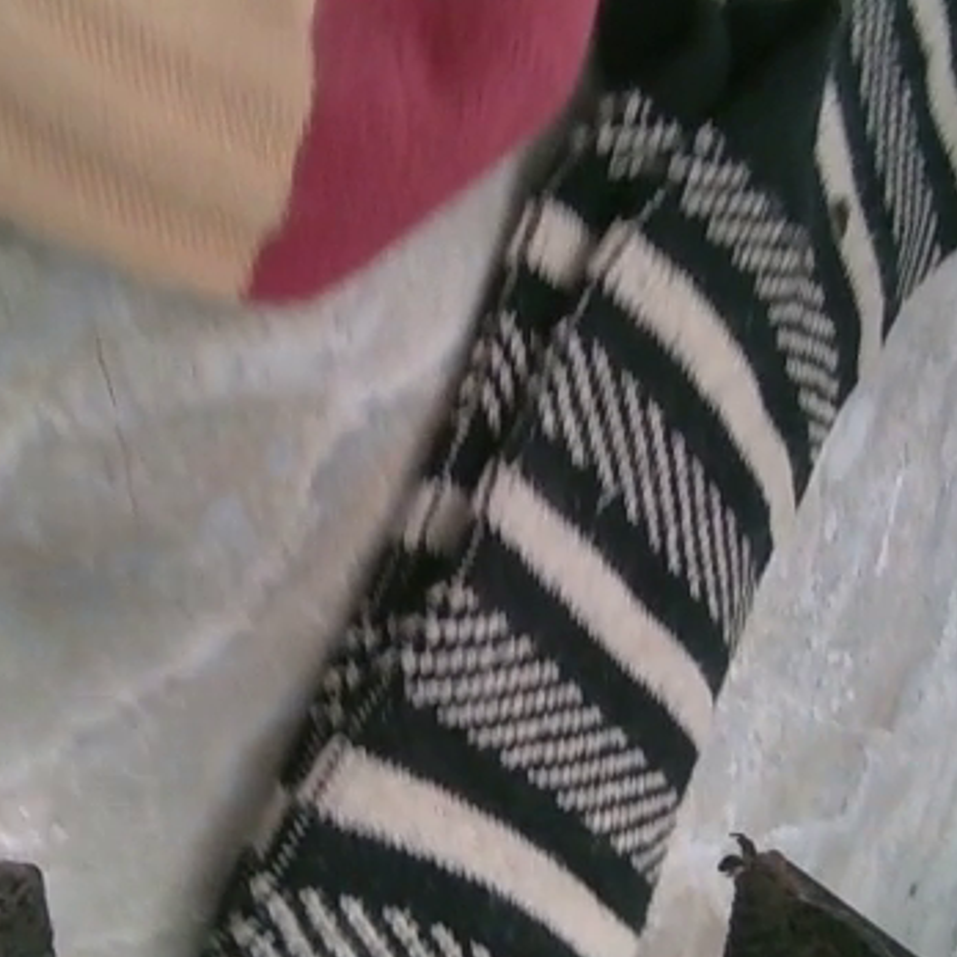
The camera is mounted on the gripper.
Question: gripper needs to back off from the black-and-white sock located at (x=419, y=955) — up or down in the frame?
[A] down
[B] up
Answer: [B] up

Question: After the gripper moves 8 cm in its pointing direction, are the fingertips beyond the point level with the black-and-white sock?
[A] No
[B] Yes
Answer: [B] Yes

